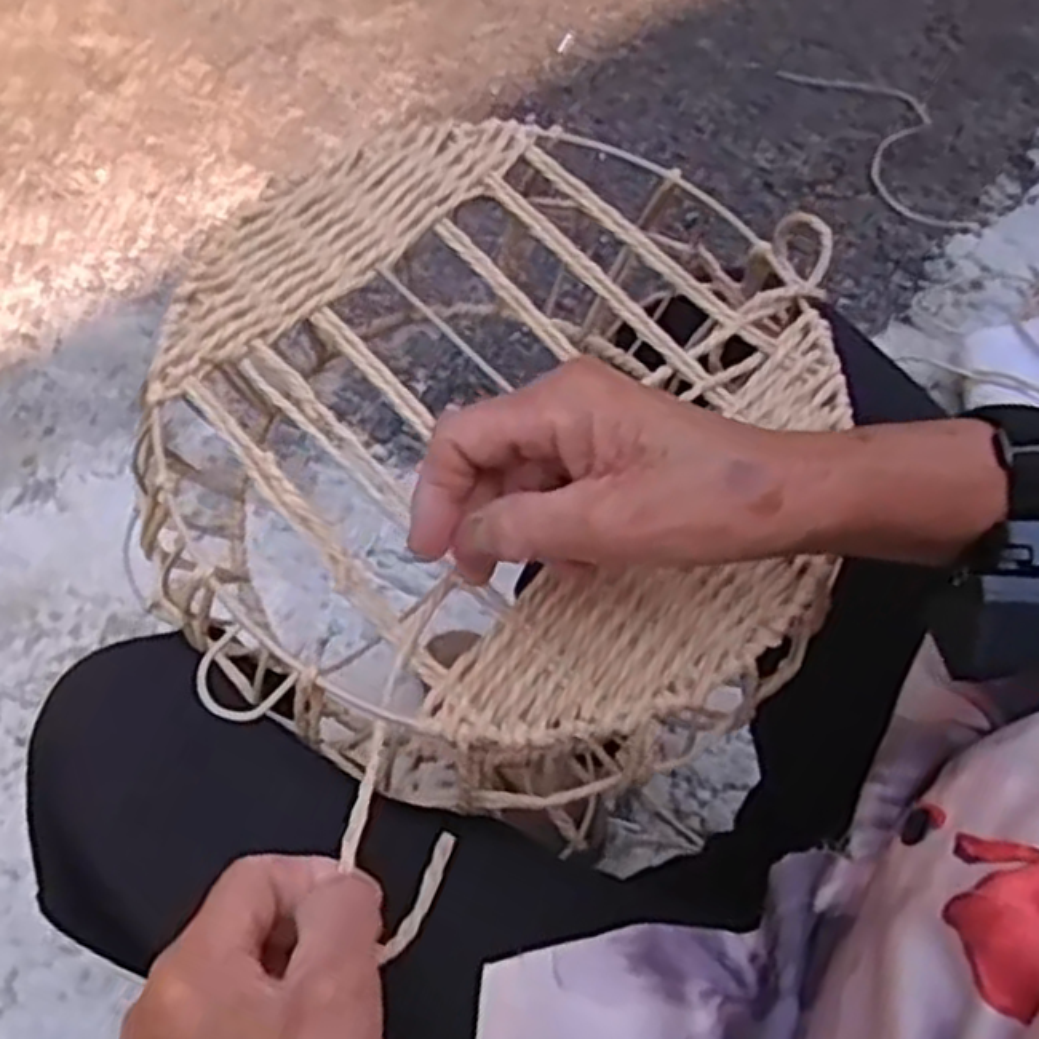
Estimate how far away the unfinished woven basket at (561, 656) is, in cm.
45.8
